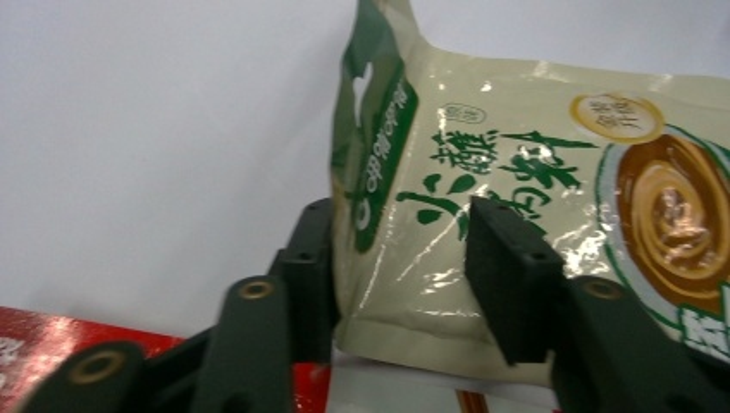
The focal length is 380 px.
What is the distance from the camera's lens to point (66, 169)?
151 millimetres

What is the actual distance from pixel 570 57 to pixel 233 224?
0.494 ft

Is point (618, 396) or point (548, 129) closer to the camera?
point (618, 396)

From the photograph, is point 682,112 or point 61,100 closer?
point 682,112

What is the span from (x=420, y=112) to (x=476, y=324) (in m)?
0.081

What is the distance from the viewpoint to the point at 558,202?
0.375ft

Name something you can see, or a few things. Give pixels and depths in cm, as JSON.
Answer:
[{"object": "cream pouch", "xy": [517, 172], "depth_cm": 12.4}, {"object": "red pouch", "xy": [52, 343], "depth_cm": 10.9}]

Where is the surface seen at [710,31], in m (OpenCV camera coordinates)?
(0.142, -0.072, 0.154)

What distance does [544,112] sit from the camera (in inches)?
5.33

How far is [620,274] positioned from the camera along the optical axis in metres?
0.099

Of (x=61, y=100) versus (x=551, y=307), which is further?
(x=61, y=100)

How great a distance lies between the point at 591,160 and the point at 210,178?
134 millimetres

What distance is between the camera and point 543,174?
12.1 cm

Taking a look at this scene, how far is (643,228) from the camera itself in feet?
0.344

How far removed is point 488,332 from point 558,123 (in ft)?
0.257

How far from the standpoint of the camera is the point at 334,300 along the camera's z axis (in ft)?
0.273

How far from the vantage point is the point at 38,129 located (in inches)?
6.37

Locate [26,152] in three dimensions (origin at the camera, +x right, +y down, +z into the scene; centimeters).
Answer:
(-14.3, -2.3, 15.7)
